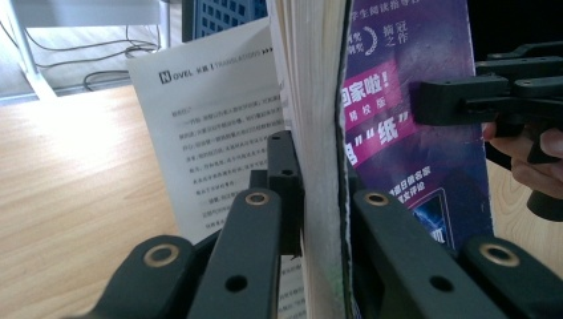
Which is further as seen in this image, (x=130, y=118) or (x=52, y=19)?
(x=52, y=19)

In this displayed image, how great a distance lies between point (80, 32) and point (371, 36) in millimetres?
2410

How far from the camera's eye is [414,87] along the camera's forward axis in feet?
0.515

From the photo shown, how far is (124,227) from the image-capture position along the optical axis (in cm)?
24.2

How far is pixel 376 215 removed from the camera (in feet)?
0.227

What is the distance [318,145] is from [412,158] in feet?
0.347

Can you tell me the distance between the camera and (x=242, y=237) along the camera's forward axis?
0.062 metres

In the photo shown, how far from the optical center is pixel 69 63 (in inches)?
64.93

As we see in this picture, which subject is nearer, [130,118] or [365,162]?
[365,162]

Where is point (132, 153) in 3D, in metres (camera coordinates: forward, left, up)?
(0.314, 0.164, 0.007)

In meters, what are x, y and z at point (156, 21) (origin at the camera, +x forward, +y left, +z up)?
(1.707, 0.749, 0.821)

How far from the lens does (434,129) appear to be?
16.1cm

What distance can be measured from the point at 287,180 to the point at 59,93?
5.676 ft

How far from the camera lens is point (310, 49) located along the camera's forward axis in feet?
0.231

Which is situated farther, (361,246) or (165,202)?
(165,202)

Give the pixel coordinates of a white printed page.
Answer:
[214, 126]

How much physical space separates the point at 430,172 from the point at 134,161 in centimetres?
28.0

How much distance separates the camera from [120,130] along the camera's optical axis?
0.339 m
